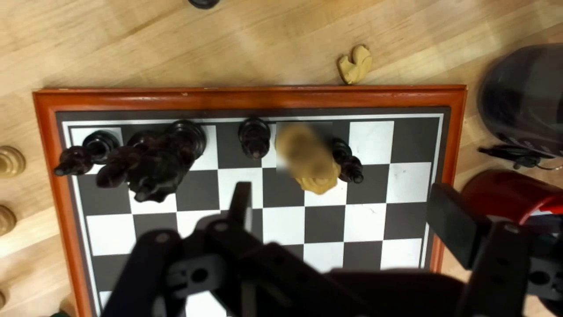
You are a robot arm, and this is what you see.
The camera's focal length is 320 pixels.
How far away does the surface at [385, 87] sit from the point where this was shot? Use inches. 11.4 inches
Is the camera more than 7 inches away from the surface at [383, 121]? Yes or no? yes
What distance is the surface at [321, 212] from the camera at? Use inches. 12.0 inches
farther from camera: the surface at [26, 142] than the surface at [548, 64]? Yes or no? yes
